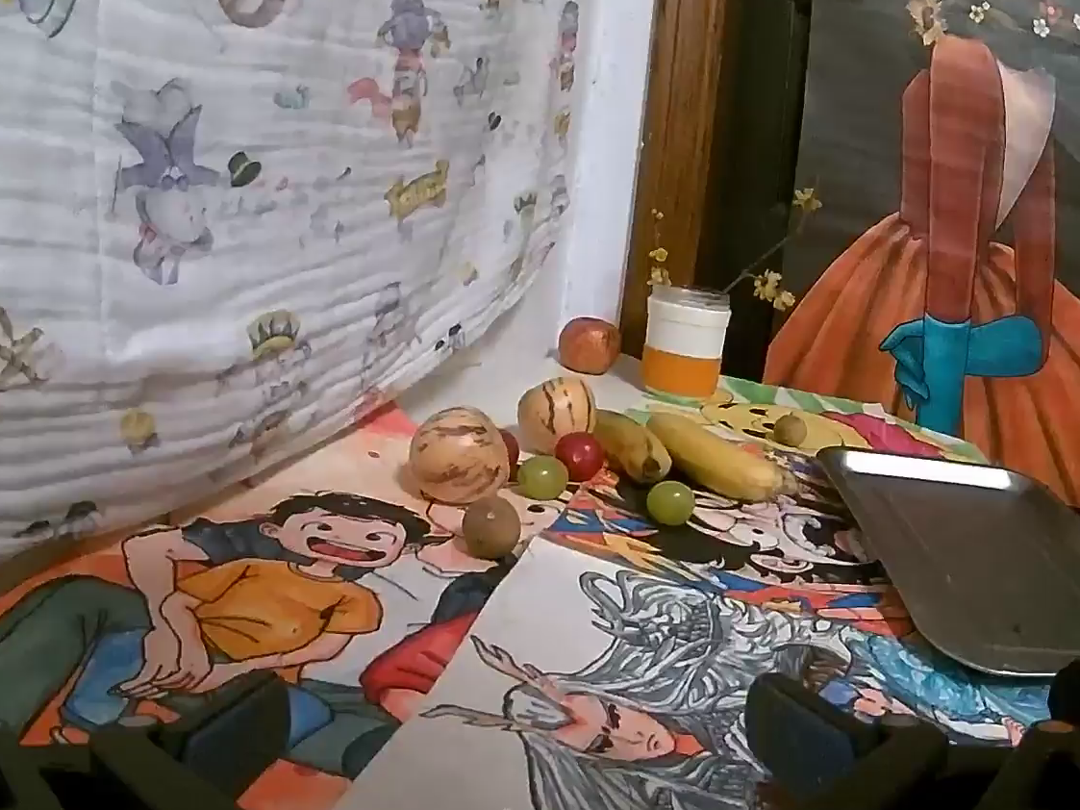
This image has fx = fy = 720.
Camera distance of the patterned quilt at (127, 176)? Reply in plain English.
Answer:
The patterned quilt at (127, 176) has a depth from the camera of 19.8 cm.
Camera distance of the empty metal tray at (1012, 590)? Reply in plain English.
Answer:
The empty metal tray at (1012, 590) has a depth from the camera of 34.0 cm.
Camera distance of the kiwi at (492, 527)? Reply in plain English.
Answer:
The kiwi at (492, 527) has a depth from the camera of 31.6 cm.
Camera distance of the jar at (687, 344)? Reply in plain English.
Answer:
The jar at (687, 344) has a depth from the camera of 66.4 cm.
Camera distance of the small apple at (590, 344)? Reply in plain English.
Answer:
The small apple at (590, 344) has a depth from the camera of 72.3 cm.
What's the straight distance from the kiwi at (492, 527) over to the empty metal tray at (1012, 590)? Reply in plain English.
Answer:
The Euclidean distance from the kiwi at (492, 527) to the empty metal tray at (1012, 590) measures 30.2 cm.
